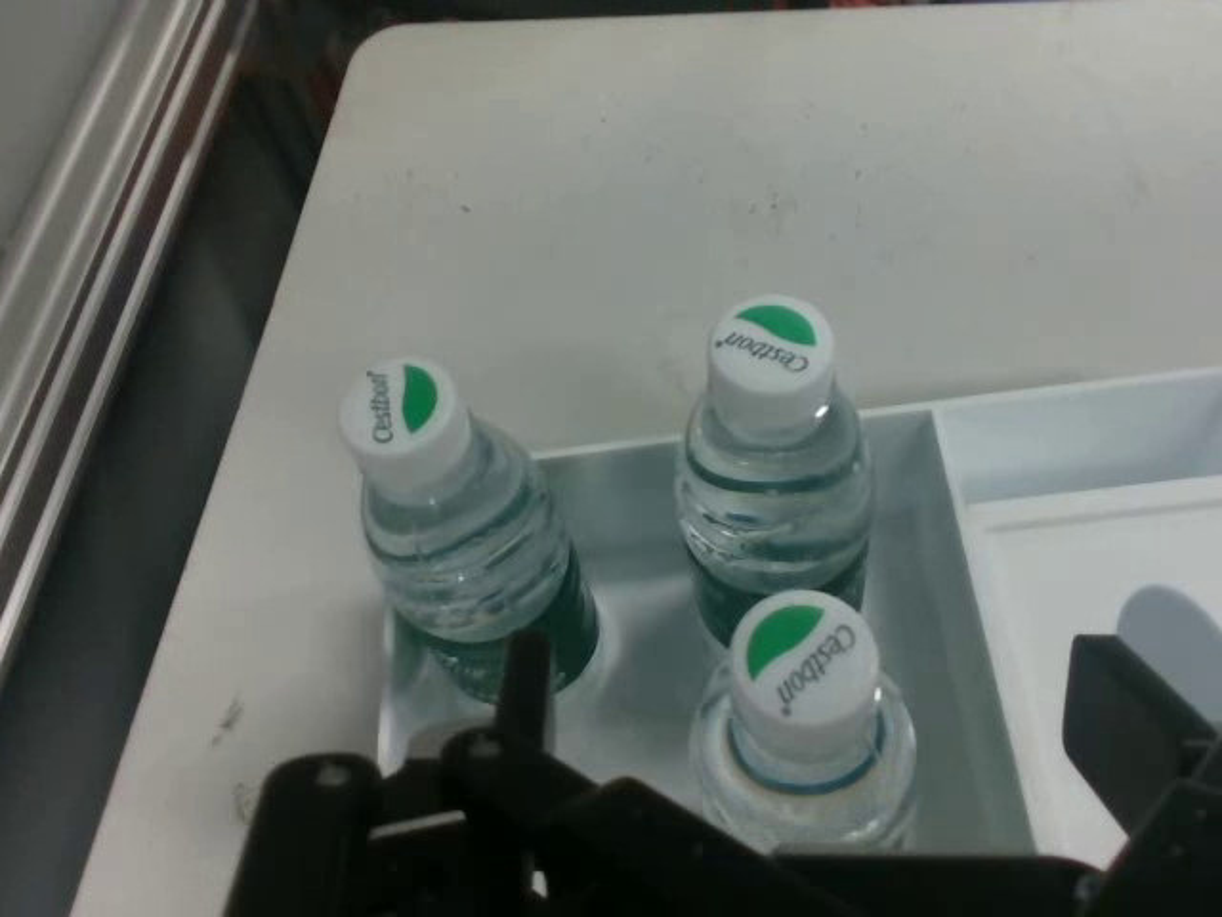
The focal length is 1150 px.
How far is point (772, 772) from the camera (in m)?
0.261
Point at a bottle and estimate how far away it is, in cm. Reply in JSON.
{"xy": [804, 740], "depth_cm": 24.6}
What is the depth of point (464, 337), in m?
0.552
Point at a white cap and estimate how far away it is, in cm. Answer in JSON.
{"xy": [405, 421], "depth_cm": 29.3}
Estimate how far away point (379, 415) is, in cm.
29.5
